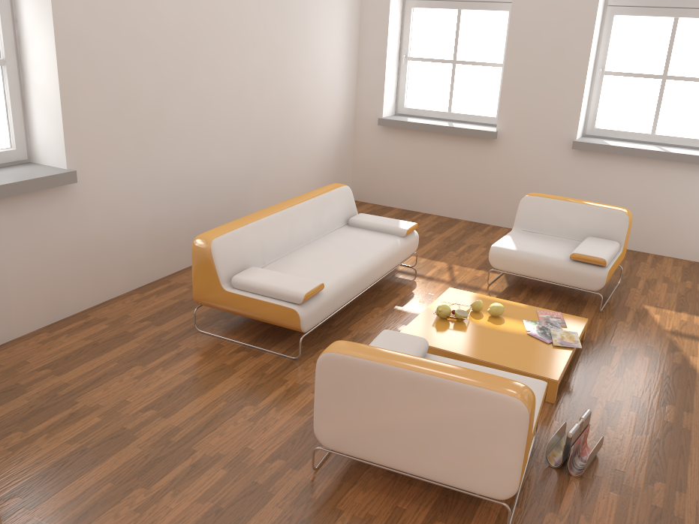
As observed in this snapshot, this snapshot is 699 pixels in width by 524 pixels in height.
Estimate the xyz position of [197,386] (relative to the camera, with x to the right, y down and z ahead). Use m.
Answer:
(-0.86, 0.70, 3.73)

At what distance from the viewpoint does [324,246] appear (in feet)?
16.6

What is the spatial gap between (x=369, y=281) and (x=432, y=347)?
3.17 feet

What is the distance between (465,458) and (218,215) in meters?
3.65

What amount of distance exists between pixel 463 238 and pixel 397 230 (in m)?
1.46

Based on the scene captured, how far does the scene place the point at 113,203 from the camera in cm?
467

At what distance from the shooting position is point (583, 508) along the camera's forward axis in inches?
116

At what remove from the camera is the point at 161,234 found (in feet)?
16.9

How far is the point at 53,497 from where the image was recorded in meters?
2.83

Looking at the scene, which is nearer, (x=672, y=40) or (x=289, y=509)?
(x=289, y=509)

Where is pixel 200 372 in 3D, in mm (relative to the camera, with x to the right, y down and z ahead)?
(-869, 647, 3887)

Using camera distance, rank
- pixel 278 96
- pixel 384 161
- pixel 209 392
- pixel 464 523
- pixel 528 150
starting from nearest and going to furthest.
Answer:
1. pixel 464 523
2. pixel 209 392
3. pixel 278 96
4. pixel 528 150
5. pixel 384 161

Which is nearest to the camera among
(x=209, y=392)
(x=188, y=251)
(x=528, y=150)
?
(x=209, y=392)

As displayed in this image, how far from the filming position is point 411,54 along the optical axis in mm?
7810

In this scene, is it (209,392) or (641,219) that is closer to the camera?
(209,392)

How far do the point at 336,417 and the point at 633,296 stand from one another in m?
3.46

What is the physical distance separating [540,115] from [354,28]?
2205mm

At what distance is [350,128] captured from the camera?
7.58m

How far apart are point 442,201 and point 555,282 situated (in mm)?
2477

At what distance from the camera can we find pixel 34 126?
4.29 m

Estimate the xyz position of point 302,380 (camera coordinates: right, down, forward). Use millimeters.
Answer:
(-274, 690, 3857)

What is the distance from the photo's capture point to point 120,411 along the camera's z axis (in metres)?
3.47

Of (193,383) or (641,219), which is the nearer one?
(193,383)
